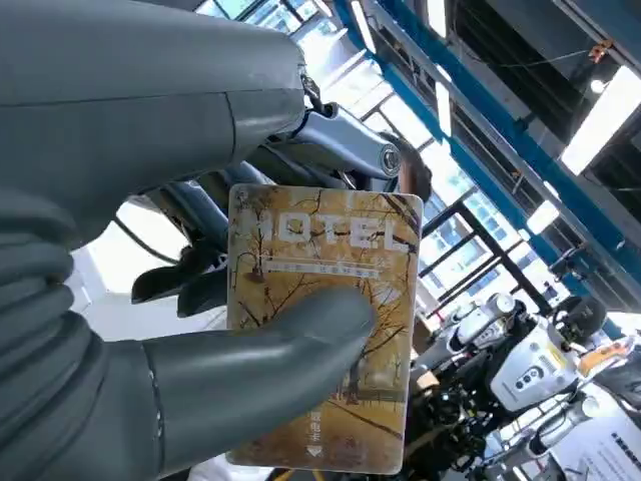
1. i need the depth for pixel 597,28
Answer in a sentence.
The camera is separated from pixel 597,28 by 1.84 meters.
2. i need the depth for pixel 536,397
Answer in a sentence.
The camera is separated from pixel 536,397 by 1.62 meters.
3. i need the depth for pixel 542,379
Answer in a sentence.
The camera is separated from pixel 542,379 by 1.61 meters.
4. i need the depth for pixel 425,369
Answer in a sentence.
The camera is separated from pixel 425,369 by 1.82 meters.
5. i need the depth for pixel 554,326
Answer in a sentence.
The camera is separated from pixel 554,326 by 1.68 meters.
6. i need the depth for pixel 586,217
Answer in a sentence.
The camera is separated from pixel 586,217 by 3.42 meters.
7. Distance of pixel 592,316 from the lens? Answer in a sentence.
Pixel 592,316 sits 1.68 meters from the camera.
